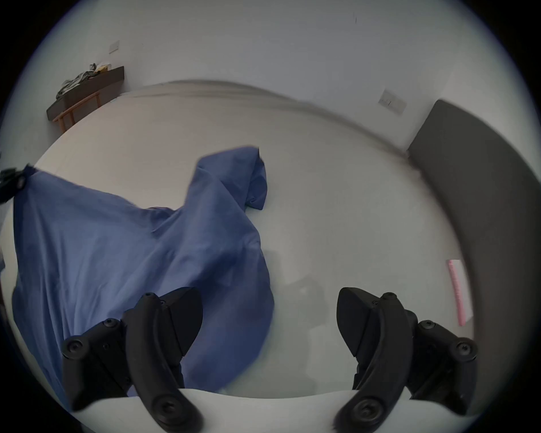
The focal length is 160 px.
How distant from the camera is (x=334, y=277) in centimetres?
18.9

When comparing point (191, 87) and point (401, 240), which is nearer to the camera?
point (401, 240)

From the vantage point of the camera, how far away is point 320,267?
195 mm

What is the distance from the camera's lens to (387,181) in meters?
0.390

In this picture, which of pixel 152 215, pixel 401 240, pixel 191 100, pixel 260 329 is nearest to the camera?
pixel 260 329

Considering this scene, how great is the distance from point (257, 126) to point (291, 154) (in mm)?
144

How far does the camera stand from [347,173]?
350mm

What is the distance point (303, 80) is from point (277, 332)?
102.7 cm

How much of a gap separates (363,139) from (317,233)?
23.09 inches

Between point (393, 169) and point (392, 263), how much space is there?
0.426m

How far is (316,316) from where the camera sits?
156 millimetres

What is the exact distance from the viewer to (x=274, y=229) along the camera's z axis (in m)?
0.215

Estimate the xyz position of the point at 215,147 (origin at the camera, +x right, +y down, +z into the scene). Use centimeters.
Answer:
(-11.2, -14.2, 30.2)

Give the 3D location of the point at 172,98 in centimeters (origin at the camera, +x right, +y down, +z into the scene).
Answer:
(-41.8, -50.5, 48.6)

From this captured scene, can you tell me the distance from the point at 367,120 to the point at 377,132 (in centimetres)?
10.5

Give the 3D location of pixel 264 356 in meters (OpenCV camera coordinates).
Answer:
(-0.006, 0.141, 0.123)

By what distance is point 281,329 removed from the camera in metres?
0.142

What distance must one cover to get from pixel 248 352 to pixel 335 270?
14.9 cm

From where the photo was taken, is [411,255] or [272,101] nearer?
[411,255]

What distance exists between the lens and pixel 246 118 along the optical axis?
1.387 feet

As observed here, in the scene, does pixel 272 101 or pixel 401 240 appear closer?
pixel 401 240

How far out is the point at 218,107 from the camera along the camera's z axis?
45.2 centimetres

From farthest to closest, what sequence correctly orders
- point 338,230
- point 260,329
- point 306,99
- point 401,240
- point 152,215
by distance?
point 306,99 > point 401,240 > point 338,230 > point 152,215 > point 260,329
